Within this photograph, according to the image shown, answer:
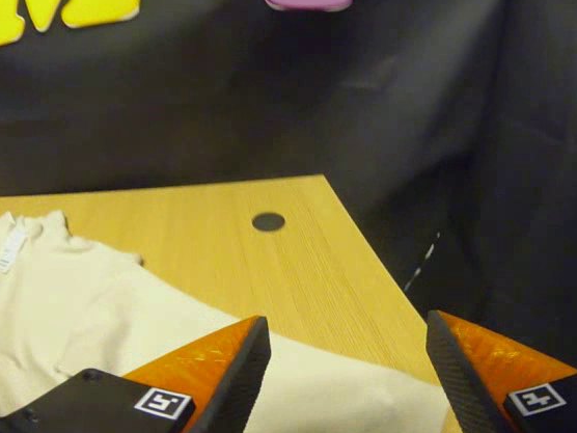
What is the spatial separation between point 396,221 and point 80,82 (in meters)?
0.839

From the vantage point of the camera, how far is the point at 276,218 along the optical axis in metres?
0.528

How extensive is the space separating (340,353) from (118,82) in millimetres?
622

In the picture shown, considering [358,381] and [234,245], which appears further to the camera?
[234,245]

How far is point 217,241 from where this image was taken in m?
0.489

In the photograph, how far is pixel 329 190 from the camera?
59.6 centimetres

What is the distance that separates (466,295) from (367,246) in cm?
42.2

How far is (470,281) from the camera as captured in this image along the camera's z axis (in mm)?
673

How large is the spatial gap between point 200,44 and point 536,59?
63.9 cm

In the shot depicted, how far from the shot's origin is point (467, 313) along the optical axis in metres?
0.684

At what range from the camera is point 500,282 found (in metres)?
0.570

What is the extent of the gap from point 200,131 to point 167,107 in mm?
87

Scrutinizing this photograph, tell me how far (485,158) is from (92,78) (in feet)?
2.745

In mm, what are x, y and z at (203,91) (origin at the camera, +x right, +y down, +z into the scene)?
(-170, -260, 579)

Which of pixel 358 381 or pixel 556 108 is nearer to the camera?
pixel 358 381

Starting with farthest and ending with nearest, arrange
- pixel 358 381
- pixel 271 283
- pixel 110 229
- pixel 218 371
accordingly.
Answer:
pixel 110 229 → pixel 271 283 → pixel 358 381 → pixel 218 371

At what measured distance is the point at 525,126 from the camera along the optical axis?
48.3 centimetres

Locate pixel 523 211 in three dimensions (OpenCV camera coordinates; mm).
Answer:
(430, 4, 504)

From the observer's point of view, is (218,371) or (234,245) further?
(234,245)

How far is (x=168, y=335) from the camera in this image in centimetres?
33.4

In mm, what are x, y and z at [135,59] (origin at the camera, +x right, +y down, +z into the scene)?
(-306, -313, 516)

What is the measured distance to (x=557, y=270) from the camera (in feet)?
1.387

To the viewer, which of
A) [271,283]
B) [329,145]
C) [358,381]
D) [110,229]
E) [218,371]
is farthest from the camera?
[329,145]
